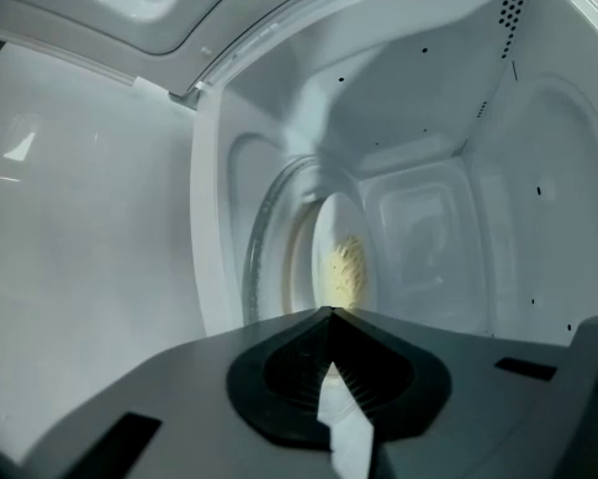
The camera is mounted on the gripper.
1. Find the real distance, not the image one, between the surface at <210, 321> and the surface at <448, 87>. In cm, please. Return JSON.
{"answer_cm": 22}
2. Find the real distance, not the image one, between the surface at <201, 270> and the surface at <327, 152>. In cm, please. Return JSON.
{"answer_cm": 16}
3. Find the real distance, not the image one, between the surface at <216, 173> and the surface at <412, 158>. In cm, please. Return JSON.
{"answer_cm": 25}
